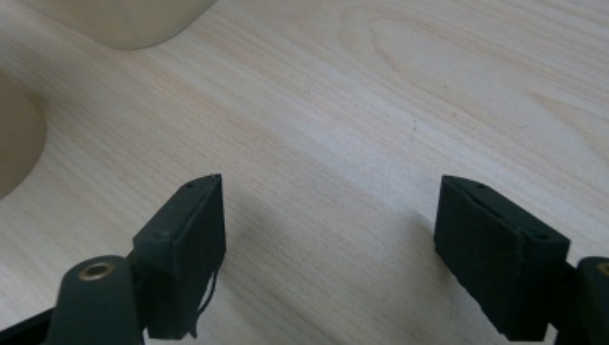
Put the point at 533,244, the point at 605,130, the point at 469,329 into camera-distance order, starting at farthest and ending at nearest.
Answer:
the point at 605,130
the point at 469,329
the point at 533,244

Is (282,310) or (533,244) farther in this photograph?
(282,310)

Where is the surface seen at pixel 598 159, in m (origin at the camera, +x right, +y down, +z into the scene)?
(0.100, -0.005, 0.118)

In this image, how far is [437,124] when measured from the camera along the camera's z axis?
12.5 centimetres

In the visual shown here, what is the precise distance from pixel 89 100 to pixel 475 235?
0.143 meters

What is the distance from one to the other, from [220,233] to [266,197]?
1.17 inches

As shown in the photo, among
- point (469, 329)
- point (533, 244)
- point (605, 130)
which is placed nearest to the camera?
point (533, 244)

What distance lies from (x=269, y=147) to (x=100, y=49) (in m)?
0.090

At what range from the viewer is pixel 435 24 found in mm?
146

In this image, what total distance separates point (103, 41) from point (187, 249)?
121mm

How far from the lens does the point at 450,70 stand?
0.136 meters

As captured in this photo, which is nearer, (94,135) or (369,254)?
(369,254)

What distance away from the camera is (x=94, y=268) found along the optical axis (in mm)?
60

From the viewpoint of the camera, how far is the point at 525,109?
127 mm

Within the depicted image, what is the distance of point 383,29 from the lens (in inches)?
5.74

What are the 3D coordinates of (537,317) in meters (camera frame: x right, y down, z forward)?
(0.045, 0.028, 0.066)

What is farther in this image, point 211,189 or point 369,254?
point 369,254

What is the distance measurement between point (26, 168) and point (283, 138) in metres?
0.092

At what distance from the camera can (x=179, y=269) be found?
6.3 cm

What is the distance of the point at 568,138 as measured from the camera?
0.399 ft

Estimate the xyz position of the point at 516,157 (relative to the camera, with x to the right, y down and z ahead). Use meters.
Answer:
(0.073, -0.005, 0.119)

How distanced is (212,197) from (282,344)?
0.048 meters

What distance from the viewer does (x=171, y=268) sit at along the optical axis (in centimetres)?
6.2
